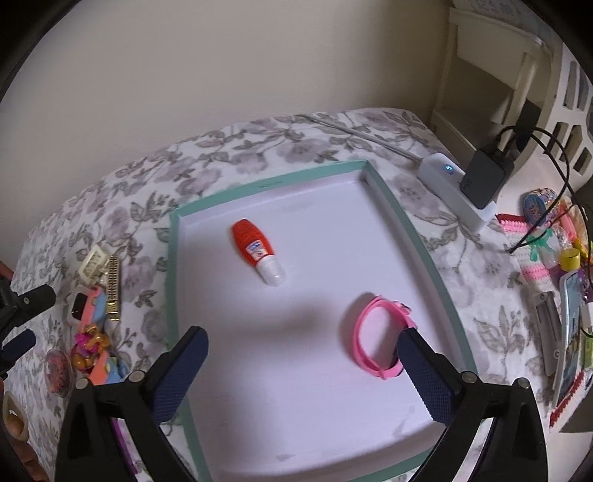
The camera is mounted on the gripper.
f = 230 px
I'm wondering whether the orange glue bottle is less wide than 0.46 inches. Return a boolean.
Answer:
false
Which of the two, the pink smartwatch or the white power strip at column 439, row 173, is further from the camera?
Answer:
the white power strip
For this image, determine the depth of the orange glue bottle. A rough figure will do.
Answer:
approx. 8 inches
